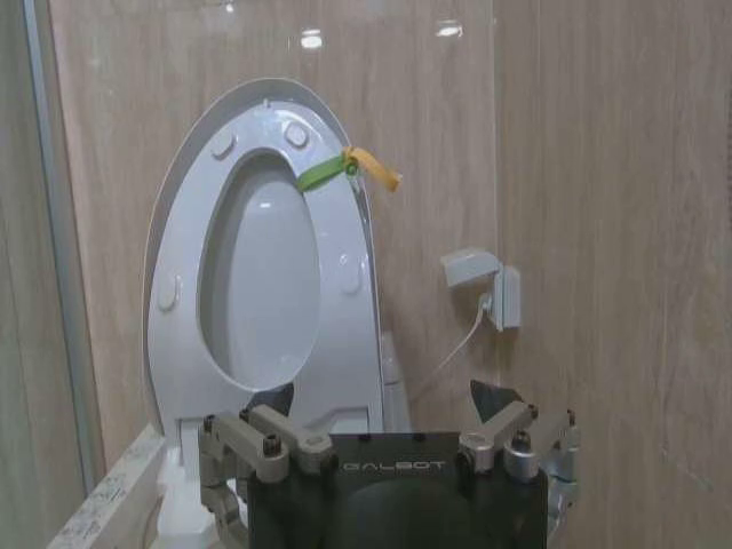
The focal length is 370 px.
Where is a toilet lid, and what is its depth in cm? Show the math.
Position in the image: (260, 296)
Edge pixels: (146, 261), (371, 251)
Apparent span = sqrt((371 - 146)**2 + (261 - 251)**2) = 225 px
Actual span ~ 36.9 cm
Distance from the camera = focal length * actual span / apparent span = 370 * 36.9 / 225 = 60.7 cm
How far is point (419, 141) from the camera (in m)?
0.90
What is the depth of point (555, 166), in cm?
60.2
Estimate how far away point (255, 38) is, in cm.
87.8
